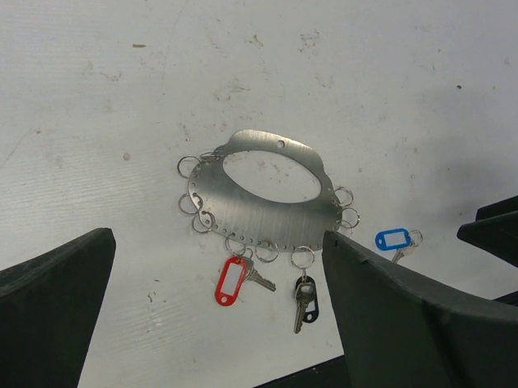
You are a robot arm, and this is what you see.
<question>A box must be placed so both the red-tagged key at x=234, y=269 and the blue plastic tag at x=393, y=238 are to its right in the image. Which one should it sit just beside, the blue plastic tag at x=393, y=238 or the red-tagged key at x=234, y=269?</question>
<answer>The red-tagged key.</answer>
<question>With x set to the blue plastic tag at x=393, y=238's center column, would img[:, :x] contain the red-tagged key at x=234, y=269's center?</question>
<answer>Yes.</answer>
